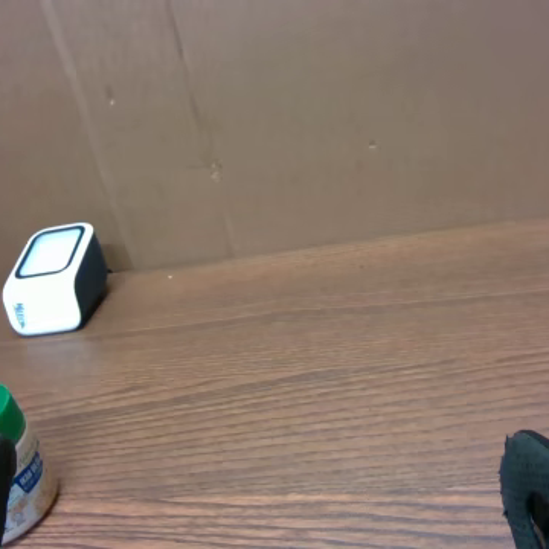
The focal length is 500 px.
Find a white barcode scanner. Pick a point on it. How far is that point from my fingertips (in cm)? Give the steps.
Where the fingertips would meet: at (266, 454), depth ~ 9.5 cm
White barcode scanner: at (55, 281), depth ~ 54.4 cm
Ahead = object depth - fingertip depth = 54.4 - 9.5 = 44.9 cm
Right of the fingertips ~ -23.3 cm
Down from the fingertips ~ -2.5 cm
Straight-line distance = sqrt(ahead**2 + right**2 + down**2) = sqrt(44.9**2 + (-23.3)**2 + (-2.5)**2) = 50.6 cm
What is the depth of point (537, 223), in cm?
55.8
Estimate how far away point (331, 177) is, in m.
0.593
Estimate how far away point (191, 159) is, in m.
0.608
